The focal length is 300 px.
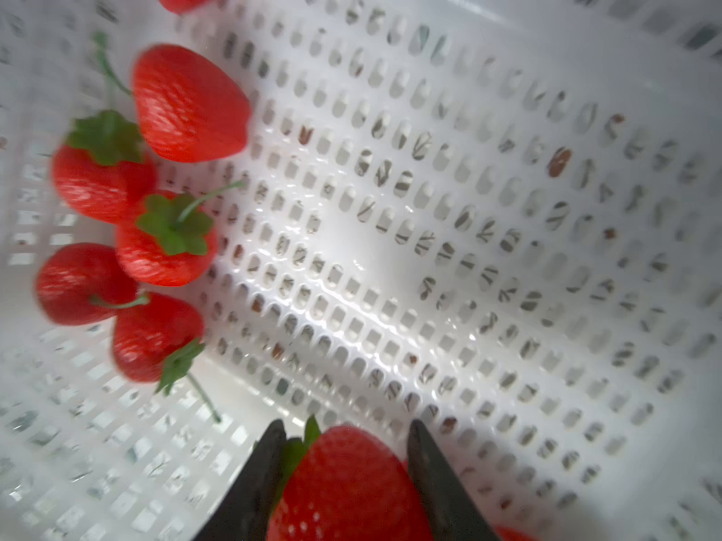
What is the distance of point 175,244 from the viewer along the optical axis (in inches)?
4.60

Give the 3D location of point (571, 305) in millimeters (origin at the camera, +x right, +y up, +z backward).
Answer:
(82, -13, -122)

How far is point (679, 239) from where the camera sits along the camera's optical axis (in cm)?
11.1

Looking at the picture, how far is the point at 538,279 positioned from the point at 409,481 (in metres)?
0.085

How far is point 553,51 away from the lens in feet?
0.348

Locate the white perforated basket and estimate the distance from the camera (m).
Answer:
[540,210], 0.118 m

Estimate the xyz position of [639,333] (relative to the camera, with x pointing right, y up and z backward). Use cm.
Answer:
(10.5, -2.2, -11.9)

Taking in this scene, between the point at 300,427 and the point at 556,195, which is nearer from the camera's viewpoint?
the point at 556,195

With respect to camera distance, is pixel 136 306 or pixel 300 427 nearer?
pixel 136 306

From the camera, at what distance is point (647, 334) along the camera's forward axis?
0.118 m

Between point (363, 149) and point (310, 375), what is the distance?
4.11 inches

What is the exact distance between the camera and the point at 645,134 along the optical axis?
106 millimetres

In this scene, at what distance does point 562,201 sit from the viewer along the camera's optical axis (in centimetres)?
11.6

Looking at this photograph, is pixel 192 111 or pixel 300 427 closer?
pixel 192 111

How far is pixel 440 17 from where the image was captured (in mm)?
112

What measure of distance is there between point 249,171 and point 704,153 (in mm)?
170

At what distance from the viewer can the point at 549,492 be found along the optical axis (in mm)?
139

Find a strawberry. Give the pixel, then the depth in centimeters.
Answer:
[349, 488], 7.5 centimeters

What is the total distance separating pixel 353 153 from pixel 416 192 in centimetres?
3.1
